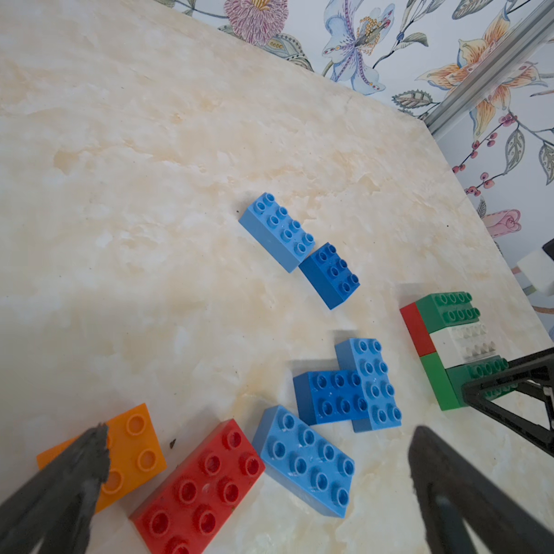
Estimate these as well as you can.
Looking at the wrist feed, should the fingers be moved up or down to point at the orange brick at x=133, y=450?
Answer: Down, in its own frame.
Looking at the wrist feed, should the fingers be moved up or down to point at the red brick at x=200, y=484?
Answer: Down, in its own frame.
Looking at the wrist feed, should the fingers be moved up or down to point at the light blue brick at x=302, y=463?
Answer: Down, in its own frame.
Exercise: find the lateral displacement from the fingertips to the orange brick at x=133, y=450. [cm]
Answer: 6.0 centimetres left, approximately.
